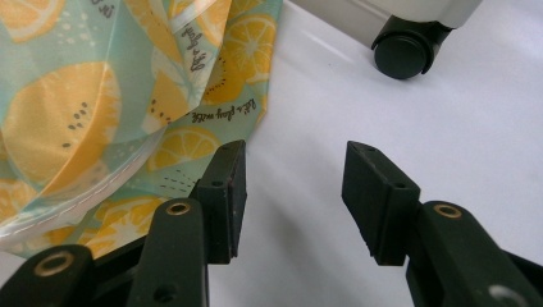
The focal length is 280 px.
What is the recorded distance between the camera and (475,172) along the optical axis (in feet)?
0.493

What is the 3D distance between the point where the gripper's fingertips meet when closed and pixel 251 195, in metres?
0.037

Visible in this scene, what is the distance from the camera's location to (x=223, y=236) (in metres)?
0.073

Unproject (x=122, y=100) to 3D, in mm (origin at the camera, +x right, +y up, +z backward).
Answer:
(-36, 13, -68)

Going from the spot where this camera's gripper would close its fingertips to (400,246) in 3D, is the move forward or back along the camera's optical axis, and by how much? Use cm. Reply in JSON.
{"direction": "back", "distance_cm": 3.4}

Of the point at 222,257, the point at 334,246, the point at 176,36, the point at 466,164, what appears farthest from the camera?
the point at 466,164

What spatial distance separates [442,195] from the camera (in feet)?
0.471

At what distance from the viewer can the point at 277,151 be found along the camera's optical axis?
0.152 meters

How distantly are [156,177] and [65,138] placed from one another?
0.061m

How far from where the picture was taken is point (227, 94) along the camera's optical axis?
14.7cm

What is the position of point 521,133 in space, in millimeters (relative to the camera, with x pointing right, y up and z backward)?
(148, 12, -163)

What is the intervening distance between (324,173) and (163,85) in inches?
3.71

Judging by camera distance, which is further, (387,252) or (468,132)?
(468,132)

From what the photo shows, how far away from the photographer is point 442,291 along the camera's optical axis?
0.198 ft

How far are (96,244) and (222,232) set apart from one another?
6.0cm

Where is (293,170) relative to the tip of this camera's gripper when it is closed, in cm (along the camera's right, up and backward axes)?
(0.3, -0.3, -3.5)

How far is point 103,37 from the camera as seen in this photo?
0.062 metres

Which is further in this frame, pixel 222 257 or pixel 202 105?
pixel 202 105

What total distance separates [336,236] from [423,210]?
0.066 meters

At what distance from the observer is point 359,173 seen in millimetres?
94

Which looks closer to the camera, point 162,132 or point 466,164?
point 162,132

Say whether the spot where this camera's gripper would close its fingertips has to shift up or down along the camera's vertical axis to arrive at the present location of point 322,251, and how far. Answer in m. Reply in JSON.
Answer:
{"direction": "down", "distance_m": 0.039}

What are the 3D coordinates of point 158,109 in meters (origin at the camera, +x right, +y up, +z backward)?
(-0.032, 0.013, -0.080)

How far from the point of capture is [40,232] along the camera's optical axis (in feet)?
0.244

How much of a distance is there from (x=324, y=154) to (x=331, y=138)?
11 millimetres

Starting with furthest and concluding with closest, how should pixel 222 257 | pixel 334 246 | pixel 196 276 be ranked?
pixel 334 246, pixel 222 257, pixel 196 276
